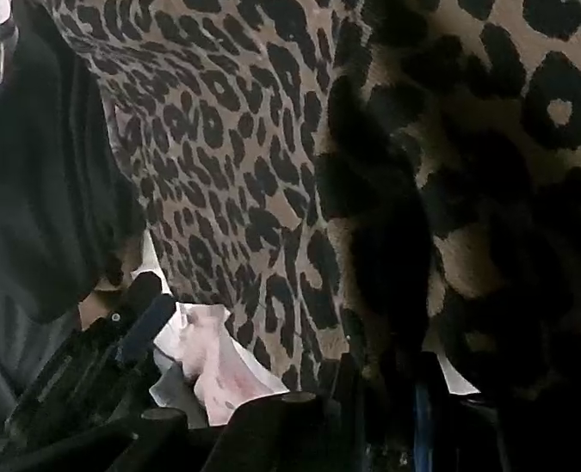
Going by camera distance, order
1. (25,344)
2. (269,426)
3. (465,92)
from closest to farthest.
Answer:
(269,426) → (465,92) → (25,344)

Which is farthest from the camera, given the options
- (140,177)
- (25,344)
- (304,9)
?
(25,344)

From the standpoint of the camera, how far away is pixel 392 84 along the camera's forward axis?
138 millimetres

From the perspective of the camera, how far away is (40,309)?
582 mm

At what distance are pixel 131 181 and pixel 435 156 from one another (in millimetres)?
381

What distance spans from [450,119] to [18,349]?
782 millimetres

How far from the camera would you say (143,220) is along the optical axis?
52.2 cm

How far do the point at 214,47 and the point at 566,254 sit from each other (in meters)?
0.179

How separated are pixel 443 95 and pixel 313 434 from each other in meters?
0.080

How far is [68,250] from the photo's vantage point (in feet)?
1.852

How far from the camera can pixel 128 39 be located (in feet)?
0.969

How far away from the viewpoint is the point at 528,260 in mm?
129

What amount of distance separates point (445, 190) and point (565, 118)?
29mm

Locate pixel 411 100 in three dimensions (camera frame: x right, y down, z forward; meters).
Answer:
(0.026, -0.030, 0.136)

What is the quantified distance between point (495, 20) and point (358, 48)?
0.037 meters

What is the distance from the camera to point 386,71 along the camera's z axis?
14.0 centimetres

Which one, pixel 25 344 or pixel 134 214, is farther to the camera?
pixel 25 344

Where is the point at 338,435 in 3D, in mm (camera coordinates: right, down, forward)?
(7, 31, 97)

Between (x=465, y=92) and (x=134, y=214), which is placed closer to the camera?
(x=465, y=92)

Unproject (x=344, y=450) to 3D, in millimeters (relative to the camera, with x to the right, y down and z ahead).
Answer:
(8, 34, 96)

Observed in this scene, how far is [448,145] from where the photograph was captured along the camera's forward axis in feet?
0.435

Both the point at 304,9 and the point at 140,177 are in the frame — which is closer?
the point at 304,9

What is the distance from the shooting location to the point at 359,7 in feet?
0.494
